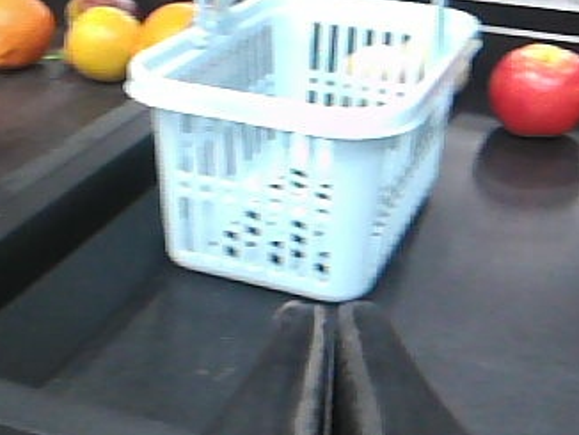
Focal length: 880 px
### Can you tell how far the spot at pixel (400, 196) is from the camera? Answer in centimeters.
Approximately 62.1 cm.

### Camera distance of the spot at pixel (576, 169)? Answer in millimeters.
Approximately 812 mm.

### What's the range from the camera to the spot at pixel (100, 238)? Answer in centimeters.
Approximately 60.5 cm.

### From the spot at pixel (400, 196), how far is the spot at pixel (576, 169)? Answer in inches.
Approximately 10.6 in.

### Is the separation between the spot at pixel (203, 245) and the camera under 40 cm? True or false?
False.

